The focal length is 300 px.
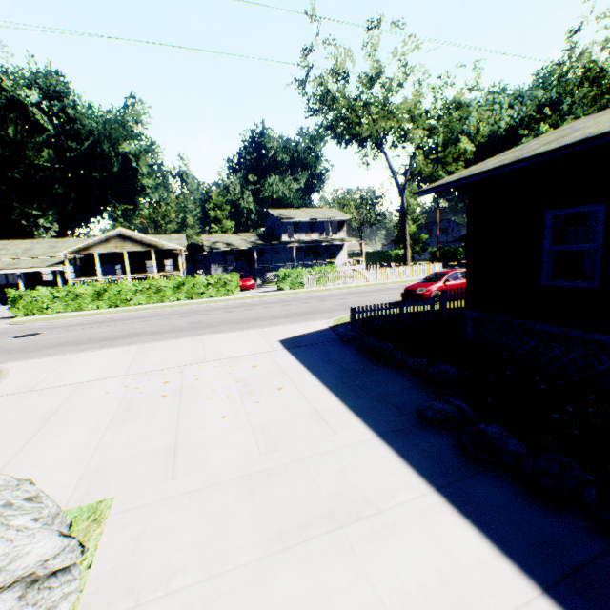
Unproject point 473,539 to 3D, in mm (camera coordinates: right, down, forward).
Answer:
(1705, 2382, 3092)

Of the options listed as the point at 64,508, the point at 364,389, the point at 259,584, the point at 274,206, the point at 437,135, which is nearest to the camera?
the point at 259,584

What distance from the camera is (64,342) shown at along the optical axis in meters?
12.7

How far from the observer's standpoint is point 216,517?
3.57 metres

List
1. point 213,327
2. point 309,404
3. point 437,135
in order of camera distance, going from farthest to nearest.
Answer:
point 437,135
point 213,327
point 309,404

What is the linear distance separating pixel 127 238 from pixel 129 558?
3285cm

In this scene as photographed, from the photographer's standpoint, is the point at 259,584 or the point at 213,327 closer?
the point at 259,584

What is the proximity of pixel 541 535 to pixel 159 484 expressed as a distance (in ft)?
14.8

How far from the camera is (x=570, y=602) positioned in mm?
2506

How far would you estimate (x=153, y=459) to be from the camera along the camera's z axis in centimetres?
469

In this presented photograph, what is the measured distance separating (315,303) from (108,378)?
12192 millimetres

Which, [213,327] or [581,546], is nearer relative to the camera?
[581,546]

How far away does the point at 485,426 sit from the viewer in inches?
173

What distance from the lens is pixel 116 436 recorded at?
5418mm

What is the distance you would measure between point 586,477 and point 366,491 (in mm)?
2764

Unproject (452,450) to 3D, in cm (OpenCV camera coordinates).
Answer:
(216, 213, 447)

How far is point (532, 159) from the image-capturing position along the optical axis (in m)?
5.61

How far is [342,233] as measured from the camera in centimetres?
4631

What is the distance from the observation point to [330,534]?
3.26 meters

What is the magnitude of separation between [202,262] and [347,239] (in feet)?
102

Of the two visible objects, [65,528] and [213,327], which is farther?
[213,327]

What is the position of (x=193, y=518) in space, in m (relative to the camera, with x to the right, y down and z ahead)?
(-1.30, 2.50, 3.56)

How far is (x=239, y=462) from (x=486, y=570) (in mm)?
3131
